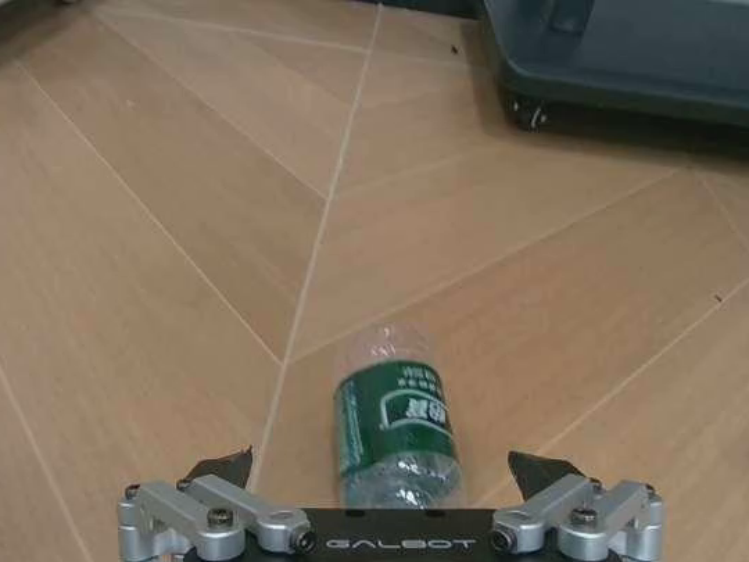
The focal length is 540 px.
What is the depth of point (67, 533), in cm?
26.1
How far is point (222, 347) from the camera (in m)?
0.350
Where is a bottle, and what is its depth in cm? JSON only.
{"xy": [397, 454], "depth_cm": 22.8}
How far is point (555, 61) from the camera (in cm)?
55.6
